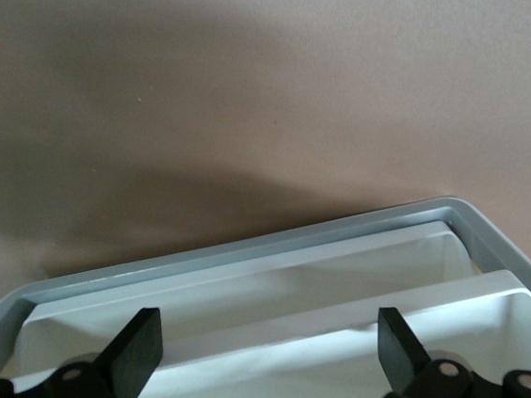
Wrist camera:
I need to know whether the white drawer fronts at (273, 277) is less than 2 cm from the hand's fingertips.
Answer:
No
